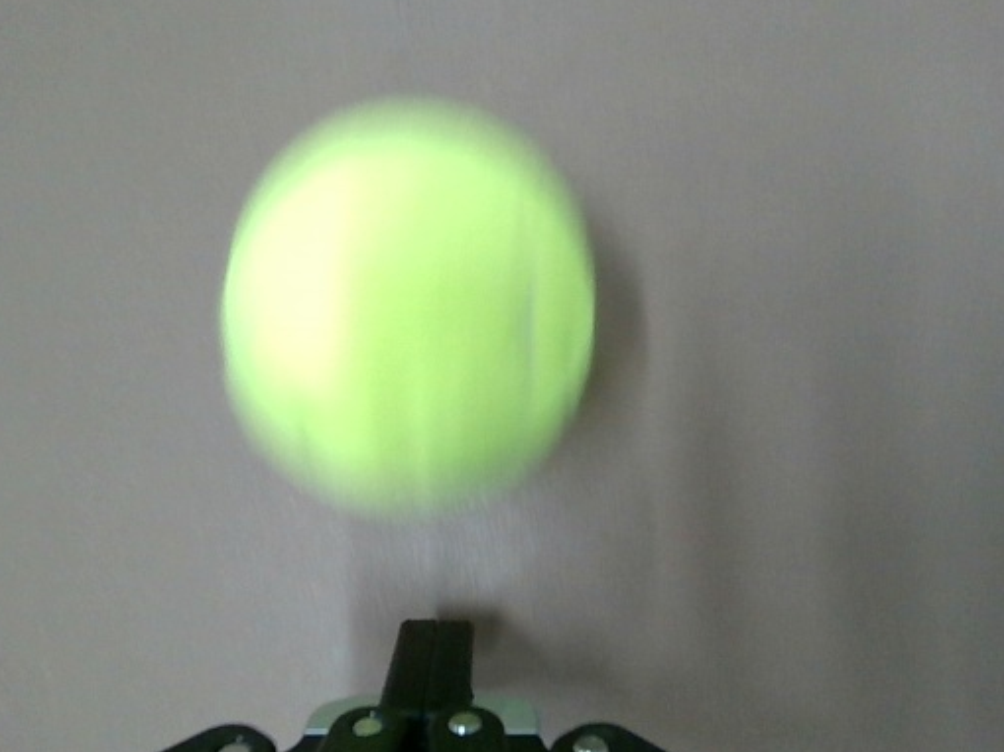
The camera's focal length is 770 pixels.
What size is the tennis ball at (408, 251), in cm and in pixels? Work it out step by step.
Physical size ~ 8.8 cm
Edges: (408, 101), (408, 510)
Size in pixels = 510 - 101 = 409 px
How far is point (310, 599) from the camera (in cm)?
16.2
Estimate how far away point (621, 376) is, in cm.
15.3
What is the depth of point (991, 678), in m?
0.136
